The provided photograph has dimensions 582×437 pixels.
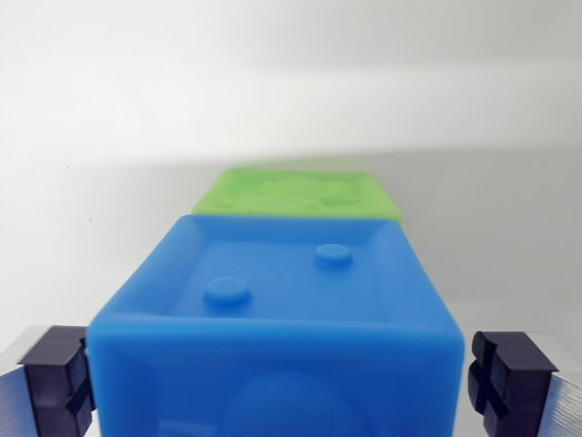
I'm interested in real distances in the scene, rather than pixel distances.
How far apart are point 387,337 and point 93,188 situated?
0.424 ft

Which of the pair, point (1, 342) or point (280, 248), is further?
point (1, 342)

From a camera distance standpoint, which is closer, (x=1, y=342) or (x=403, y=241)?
(x=403, y=241)

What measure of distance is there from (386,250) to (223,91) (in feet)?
0.28

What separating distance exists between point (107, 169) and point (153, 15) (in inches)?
2.09

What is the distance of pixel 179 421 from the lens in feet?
0.23

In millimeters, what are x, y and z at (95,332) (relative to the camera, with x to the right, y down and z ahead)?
(-28, 16, 65)

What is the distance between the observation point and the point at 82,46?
0.488ft

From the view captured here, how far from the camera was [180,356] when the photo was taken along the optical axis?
6.6 cm

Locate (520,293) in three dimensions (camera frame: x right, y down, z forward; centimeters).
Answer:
(8.3, 2.8, 17.3)

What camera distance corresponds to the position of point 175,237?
0.10m

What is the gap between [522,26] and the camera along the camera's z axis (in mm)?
146

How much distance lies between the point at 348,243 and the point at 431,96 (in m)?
0.07

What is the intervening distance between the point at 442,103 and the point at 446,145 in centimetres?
1.4

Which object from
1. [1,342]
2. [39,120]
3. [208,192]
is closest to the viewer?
[208,192]

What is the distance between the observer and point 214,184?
5.79 inches

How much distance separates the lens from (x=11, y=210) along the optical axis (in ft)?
0.54

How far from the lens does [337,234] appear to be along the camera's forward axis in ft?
0.35

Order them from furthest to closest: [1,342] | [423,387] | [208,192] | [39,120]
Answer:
[1,342]
[39,120]
[208,192]
[423,387]

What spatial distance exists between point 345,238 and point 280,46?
0.07m

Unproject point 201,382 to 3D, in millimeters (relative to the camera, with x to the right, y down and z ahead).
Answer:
(-14, 24, 68)

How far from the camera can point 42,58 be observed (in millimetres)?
150

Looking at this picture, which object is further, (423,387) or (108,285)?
(108,285)
